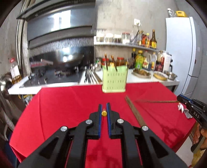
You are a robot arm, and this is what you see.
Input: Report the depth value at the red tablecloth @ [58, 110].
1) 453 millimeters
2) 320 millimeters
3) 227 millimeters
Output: 2
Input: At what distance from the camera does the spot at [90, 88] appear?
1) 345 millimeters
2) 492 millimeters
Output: 2
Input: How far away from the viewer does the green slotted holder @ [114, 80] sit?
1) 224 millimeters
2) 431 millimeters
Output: 2
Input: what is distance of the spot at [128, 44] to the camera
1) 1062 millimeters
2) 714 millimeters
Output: 2
